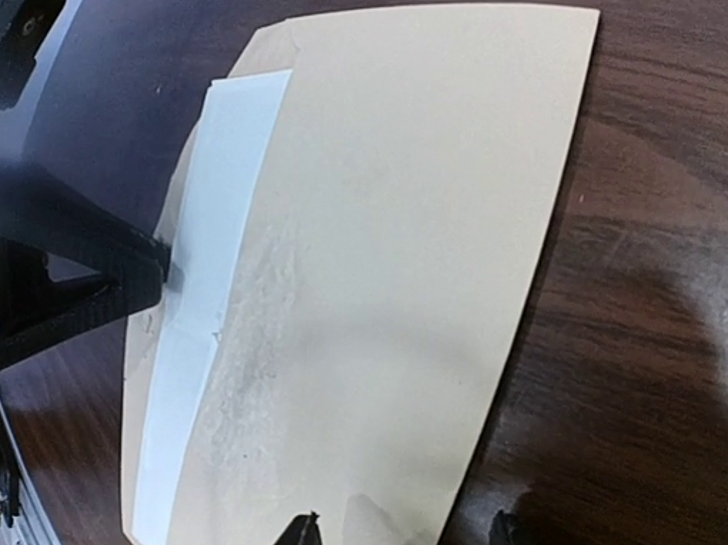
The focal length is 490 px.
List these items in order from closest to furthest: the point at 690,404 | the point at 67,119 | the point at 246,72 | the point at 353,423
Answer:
the point at 690,404 → the point at 353,423 → the point at 246,72 → the point at 67,119

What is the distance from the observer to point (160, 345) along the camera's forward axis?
0.583ft

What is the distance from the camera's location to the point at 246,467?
0.456 feet

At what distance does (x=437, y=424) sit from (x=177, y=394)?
0.106 metres

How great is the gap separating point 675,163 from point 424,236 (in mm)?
60

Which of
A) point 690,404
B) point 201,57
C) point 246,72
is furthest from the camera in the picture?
point 201,57

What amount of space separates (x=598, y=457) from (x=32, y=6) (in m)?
0.207

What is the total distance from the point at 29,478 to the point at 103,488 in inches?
6.43

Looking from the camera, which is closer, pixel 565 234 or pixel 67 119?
pixel 565 234

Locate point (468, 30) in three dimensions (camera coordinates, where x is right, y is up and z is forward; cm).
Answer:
(2.7, 6.5, 11.7)

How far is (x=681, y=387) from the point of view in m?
0.076

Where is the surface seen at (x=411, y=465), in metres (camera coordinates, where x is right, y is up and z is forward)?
(0.011, -0.045, 0.107)

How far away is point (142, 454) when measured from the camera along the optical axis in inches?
7.04

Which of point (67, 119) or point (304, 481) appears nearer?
point (304, 481)

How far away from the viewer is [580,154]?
95mm

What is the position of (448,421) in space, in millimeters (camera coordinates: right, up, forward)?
(19, -33, 103)

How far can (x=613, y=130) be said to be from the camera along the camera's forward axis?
91mm

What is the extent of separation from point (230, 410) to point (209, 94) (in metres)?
0.127

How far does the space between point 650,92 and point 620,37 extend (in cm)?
1.7

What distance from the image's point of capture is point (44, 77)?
0.458 meters

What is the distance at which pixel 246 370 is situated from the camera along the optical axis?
14.5cm

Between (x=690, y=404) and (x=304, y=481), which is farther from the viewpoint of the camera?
(x=304, y=481)

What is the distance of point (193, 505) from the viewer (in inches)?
6.05
